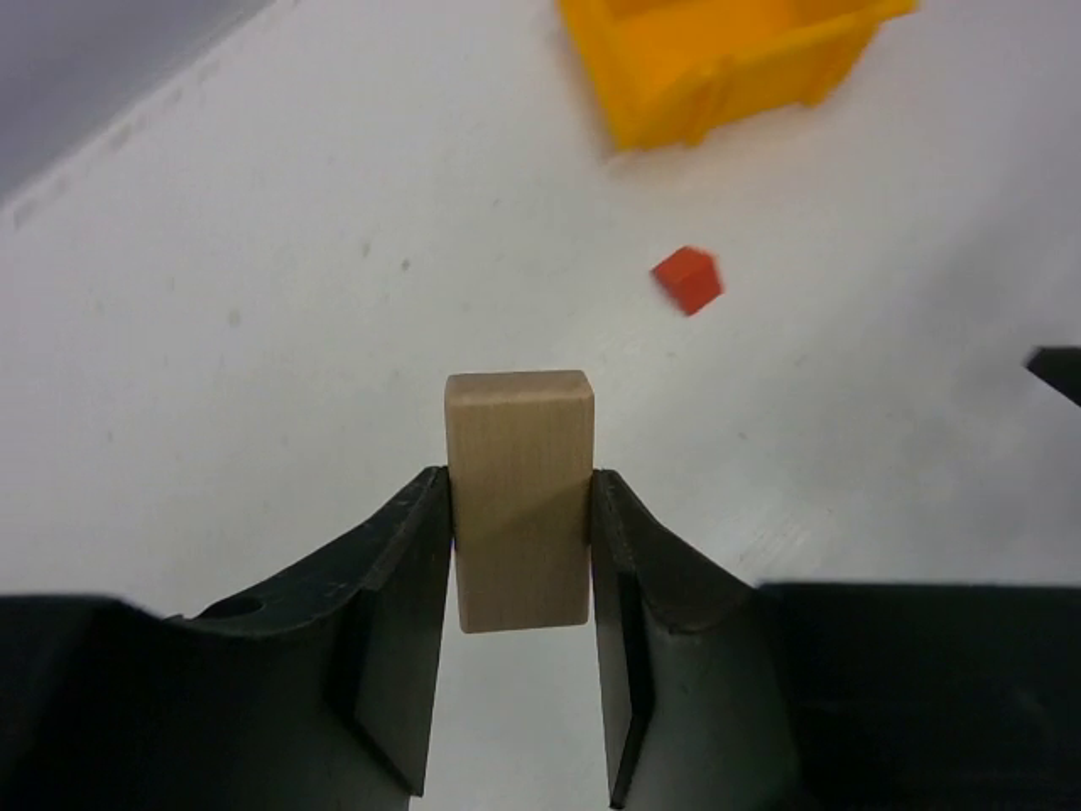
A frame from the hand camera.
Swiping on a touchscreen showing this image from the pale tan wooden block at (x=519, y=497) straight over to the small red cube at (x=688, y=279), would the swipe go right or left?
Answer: Right.
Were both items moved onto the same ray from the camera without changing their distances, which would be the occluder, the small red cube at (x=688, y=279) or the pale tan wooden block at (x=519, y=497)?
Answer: The pale tan wooden block.
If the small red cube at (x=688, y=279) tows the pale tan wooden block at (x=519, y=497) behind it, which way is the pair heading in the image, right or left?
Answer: Right.
